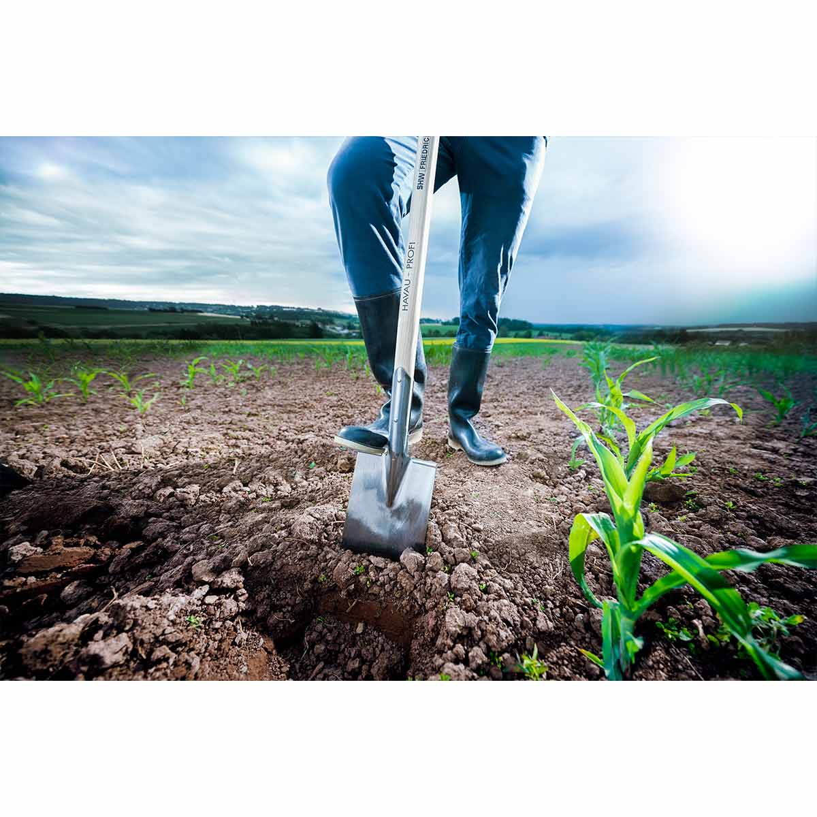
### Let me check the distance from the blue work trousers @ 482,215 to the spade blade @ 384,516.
81 centimeters

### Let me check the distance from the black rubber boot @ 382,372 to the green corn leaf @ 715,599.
82 centimeters

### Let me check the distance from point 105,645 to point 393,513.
49 centimeters

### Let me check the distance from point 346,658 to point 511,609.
28 centimeters

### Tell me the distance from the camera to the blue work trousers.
106 centimeters

